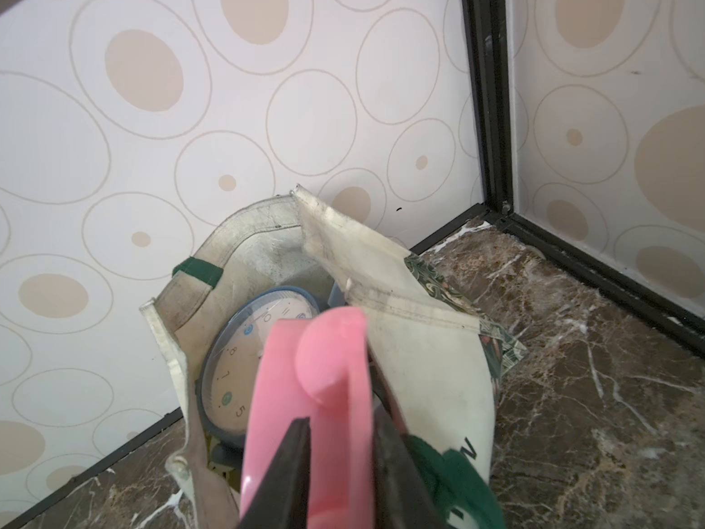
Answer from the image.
(1) From the jaws, how far left or right is the canvas bag at x=424, y=346?
Solution: Right by 54mm.
(2) Is the canvas bag at x=424, y=346 still farther away than 40mm along the line the tool tip is pointing? Yes or no?
Solution: Yes.
